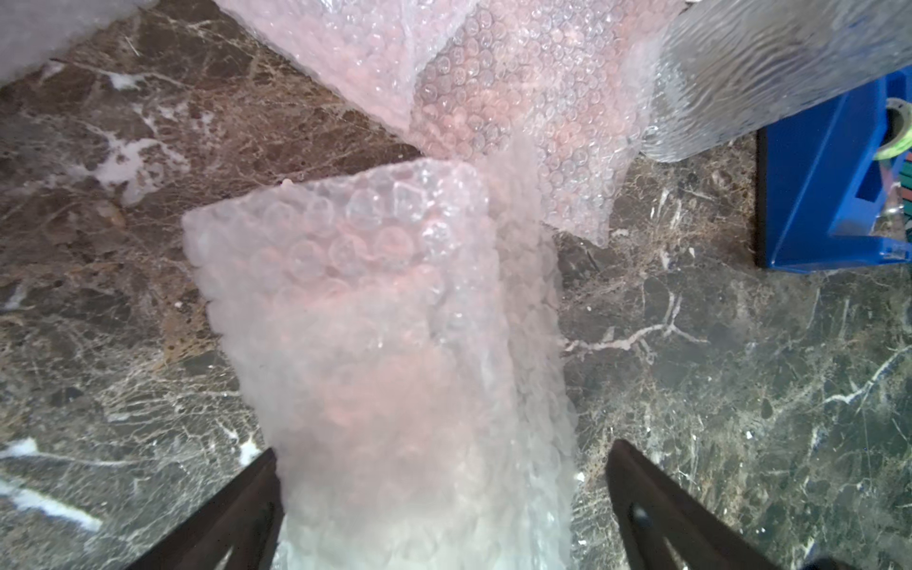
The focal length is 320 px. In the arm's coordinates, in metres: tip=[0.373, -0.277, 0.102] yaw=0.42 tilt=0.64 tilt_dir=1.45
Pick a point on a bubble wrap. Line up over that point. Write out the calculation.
Bubble wrap: pixel (539, 68)
Where the gripper would land: (393, 386)
Offset right in the picture: about 0.088 m
Offset up in the picture: about 0.179 m
Picture right, in the arm's axes = (cos(yaw), sin(yaw)) = (cos(0.42), sin(0.42)) = (0.913, 0.408)
Picture up, in the arm's axes = (-sin(yaw), cos(yaw)) = (-0.408, 0.913)
Move = offset right * picture right + offset up * picture up = 0.088 * (0.913, 0.408) + 0.179 * (-0.408, 0.913) = (0.007, 0.199) m
Goal = tip + move = (0.373, -0.277) + (0.007, 0.199) = (0.380, -0.078) m
Length of the move = sqrt(0.007^2 + 0.199^2) = 0.199 m
Lined up to begin with (within 0.02 m)? 0.199 >= 0.02, so no
